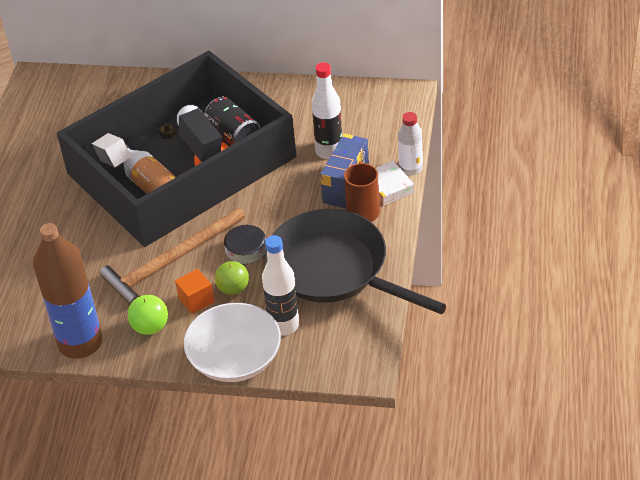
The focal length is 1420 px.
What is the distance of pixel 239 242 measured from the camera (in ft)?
9.42

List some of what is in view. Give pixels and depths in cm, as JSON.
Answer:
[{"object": "block", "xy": [199, 134], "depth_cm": 293.8}, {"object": "bottle", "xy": [410, 145], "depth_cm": 296.4}]

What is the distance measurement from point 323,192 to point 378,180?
0.432 feet

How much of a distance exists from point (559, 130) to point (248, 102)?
1330 mm

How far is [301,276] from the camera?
2837 mm

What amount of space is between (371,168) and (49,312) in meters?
0.71

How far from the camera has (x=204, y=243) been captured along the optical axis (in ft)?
9.59

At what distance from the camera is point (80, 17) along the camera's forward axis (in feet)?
10.67

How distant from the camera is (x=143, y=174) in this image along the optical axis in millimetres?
2985

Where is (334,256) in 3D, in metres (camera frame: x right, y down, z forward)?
(0.029, 0.033, 2.870)

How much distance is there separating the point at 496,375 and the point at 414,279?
36.5cm

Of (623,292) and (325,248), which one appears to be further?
(623,292)

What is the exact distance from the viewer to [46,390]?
11.744ft

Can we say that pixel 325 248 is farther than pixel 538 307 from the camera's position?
No

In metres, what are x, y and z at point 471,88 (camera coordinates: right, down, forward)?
(0.456, -0.456, 4.284)

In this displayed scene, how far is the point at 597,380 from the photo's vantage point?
349.6cm

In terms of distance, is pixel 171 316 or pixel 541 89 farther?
pixel 541 89

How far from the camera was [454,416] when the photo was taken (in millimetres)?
3447
